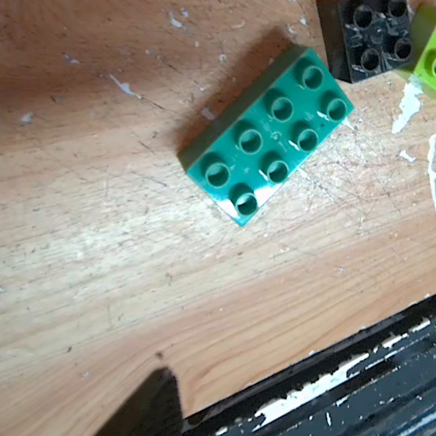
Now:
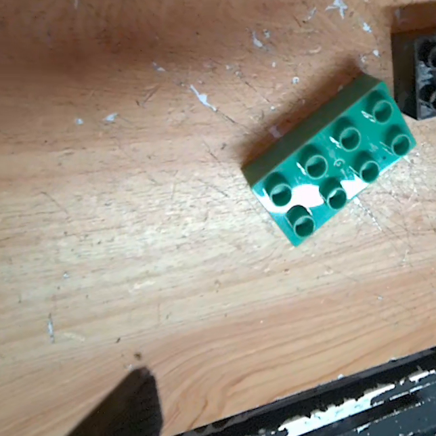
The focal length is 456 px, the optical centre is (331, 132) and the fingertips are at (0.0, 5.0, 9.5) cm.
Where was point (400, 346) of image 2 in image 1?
[368, 314]
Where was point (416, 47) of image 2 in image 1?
[340, 9]
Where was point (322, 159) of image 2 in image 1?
[256, 133]
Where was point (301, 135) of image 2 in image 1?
[234, 113]
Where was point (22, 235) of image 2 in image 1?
out of view
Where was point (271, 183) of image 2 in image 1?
[206, 164]
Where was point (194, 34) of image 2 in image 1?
[106, 21]
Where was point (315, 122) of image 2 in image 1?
[247, 98]
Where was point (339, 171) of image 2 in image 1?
[277, 144]
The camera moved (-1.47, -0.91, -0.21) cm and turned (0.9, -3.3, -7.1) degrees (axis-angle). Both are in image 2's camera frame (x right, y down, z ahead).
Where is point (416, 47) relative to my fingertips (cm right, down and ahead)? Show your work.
Match in image 1: (340, 9)
Lens distortion: small
Corrected for the turn = (340, 9) rotated by (-0.9, 3.3, 7.1) degrees = (381, 20)
Shift in x = 381 - 416 = -35 px
Pixels from centre = 381 - 331 = 50 px
Depth = (focal length * move right - pixels from centre * move ahead) / shift = (456 * (-1.47) - 50 * (-0.21)) / (-35) = (-670.32 - (-10.5)) / (-35) = -659.82 / (-35) = 18.9 cm
Right of the camera ~ 3.5 cm
Down from the camera ~ -3.3 cm
From the fingertips = (right, down, depth) - fingertips = (3.5, -3.3, 18.9) - (0.0, 5.0, 9.5) = (3.5, -8.3, 9.4) cm
Between the fingers? no
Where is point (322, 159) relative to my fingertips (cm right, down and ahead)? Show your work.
Match in image 1: (256, 133)
Lens distortion: small
Corrected for the turn = (256, 133) rotated by (-0.9, 3.3, 7.1) degrees = (283, 133)
Shift in x = 283 - 322 = -39 px
Pixels from centre = 283 - 331 = -48 px
Depth = (focal length * move right - pixels from centre * move ahead) / shift = (456 * (-1.47) - (-48) * (-0.21)) / (-39) = (-670.32 - 10.08) / (-39) = -680.4 / (-39) = 17.4 cm
Right of the camera = (x - centre x) * depth / focal length = (322 - 331) * 17.4 / 456 = -0.3 cm
Down from the camera = (y - centre y) * depth / focal length = (159 - 132) * 17.4 / 456 = 1.0 cm
From the fingertips = (right, down, depth) - fingertips = (-0.3, 1.0, 17.4) - (0.0, 5.0, 9.5) = (-0.3, -4.0, 7.9) cm
Between the fingers? no
